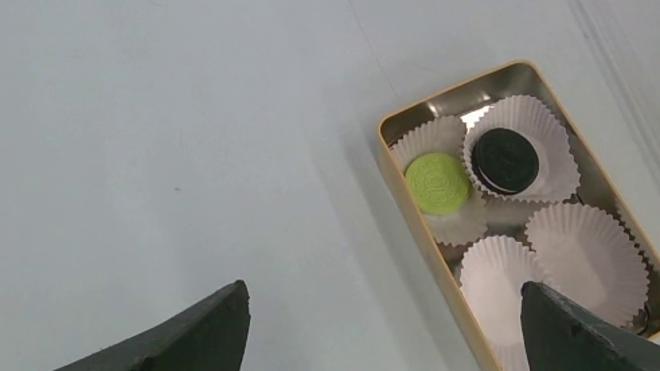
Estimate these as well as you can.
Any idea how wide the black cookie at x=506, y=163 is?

Around 5 cm, I'd say.

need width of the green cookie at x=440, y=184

4 cm or so.

